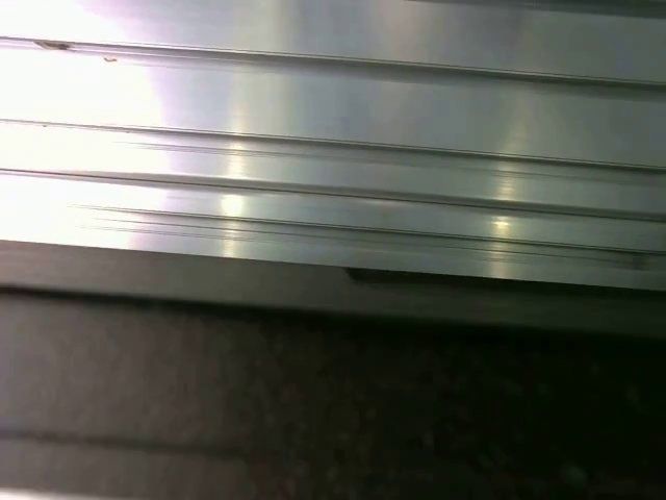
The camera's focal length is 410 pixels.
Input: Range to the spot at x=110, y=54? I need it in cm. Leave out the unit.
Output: 20.1
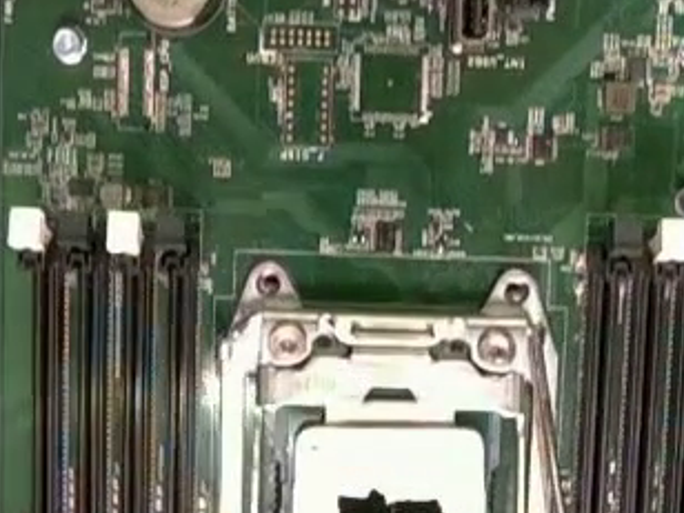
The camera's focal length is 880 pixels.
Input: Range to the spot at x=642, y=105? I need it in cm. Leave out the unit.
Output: 19.3
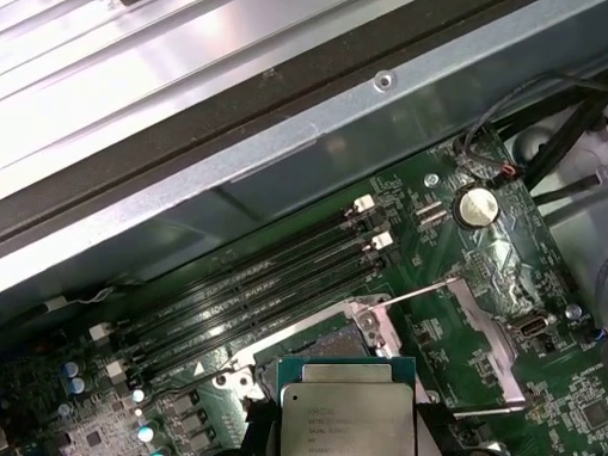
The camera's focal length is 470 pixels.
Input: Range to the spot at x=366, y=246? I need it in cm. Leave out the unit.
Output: 24.4
